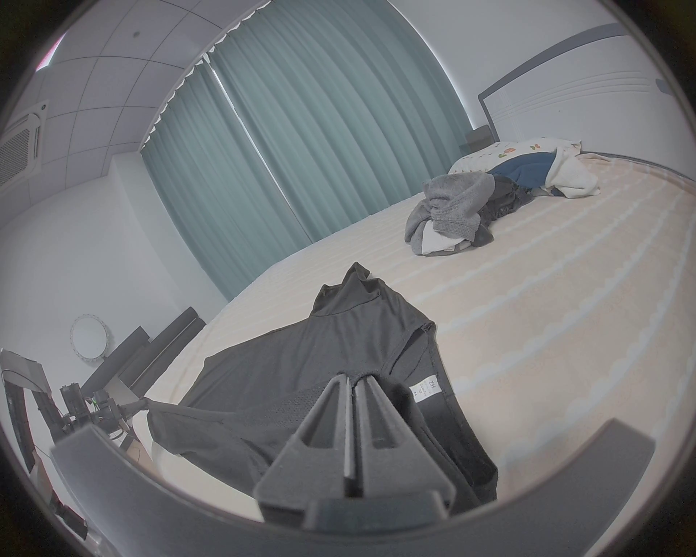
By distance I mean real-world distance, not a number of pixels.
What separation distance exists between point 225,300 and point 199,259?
0.66m

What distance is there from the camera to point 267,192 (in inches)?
62.54

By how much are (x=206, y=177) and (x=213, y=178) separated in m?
0.11

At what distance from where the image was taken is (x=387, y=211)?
108.0 cm

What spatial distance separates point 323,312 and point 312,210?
143.3cm

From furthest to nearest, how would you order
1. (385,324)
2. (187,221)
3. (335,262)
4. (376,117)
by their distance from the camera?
(187,221) → (376,117) → (335,262) → (385,324)

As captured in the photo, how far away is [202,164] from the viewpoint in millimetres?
1467

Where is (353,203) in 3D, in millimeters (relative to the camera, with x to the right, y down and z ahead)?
(48, -644, 1539)

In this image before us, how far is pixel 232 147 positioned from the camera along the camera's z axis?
138.1cm

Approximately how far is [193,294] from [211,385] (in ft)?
7.51

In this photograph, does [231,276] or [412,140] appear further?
[231,276]

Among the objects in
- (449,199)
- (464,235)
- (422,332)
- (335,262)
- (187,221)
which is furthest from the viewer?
(187,221)

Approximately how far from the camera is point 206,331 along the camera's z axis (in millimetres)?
794

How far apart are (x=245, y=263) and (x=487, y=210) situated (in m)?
2.27

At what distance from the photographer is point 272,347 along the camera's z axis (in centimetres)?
36.4

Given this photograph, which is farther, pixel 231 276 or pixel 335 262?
pixel 231 276

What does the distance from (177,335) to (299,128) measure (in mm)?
2437

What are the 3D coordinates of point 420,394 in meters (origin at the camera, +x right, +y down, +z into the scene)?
(0.070, 0.111, 0.157)

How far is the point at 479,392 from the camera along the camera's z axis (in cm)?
13.1

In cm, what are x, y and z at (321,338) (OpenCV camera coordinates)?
(-4.5, 10.3, 31.5)

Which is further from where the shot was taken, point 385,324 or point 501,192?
point 501,192

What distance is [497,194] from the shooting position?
333 mm

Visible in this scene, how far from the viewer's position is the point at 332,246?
94.1cm
